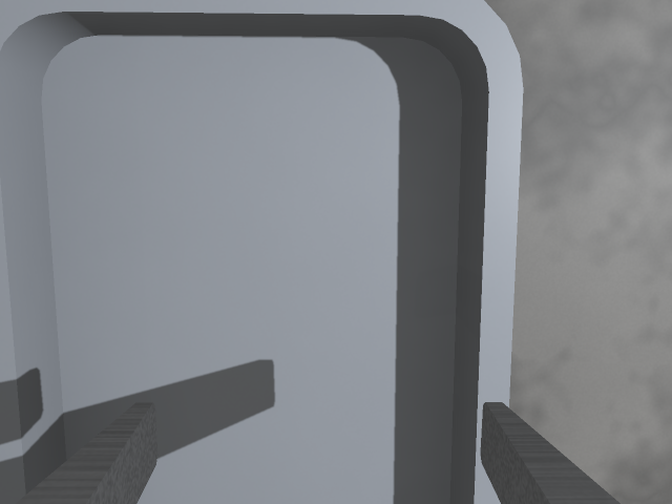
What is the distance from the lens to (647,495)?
0.186 metres

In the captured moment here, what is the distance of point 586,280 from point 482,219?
0.166 feet

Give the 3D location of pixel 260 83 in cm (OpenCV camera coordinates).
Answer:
(-2.0, -4.4, 16.0)

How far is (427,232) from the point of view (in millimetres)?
168

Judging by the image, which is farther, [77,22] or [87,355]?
[87,355]

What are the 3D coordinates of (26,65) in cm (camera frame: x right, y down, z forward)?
(-7.5, -4.5, 14.6)

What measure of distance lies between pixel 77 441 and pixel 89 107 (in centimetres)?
9.3

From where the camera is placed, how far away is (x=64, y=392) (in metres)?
0.170

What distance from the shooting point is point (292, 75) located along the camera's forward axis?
16.0 centimetres

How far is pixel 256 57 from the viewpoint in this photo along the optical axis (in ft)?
0.522

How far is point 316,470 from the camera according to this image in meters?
0.177

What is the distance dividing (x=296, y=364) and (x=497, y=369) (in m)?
0.056

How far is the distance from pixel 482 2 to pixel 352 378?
103mm

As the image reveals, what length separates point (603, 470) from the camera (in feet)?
0.605

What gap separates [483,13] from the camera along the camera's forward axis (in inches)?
5.36

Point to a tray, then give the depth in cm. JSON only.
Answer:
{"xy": [245, 240], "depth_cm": 16.6}

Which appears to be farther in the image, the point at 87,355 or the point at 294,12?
the point at 87,355

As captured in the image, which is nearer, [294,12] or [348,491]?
[294,12]
